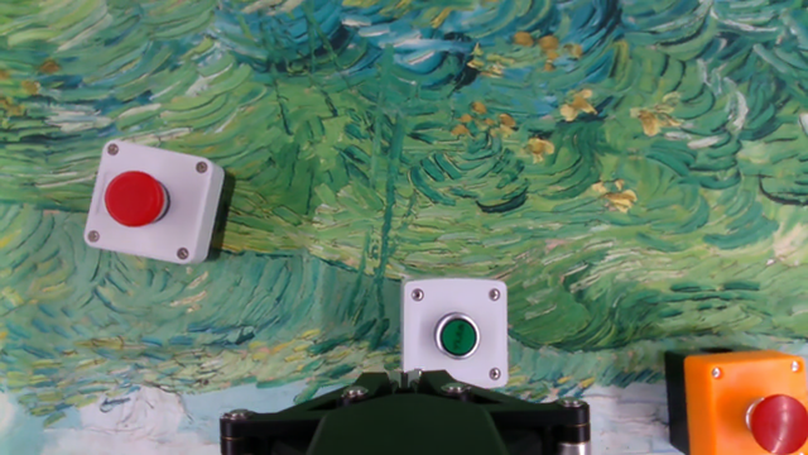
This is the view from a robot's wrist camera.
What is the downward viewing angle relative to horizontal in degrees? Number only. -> 86
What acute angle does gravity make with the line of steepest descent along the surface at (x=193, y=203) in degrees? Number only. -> 85
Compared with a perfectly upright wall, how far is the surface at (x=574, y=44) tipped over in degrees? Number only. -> 90
